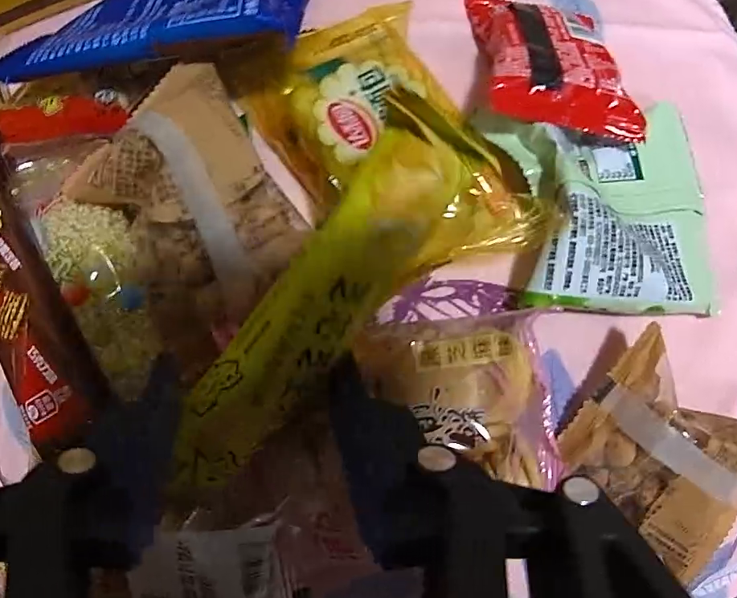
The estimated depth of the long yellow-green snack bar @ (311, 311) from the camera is 106 millimeters.
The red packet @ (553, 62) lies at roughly 151 millimeters from the camera.
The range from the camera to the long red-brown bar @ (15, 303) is 125 millimeters.
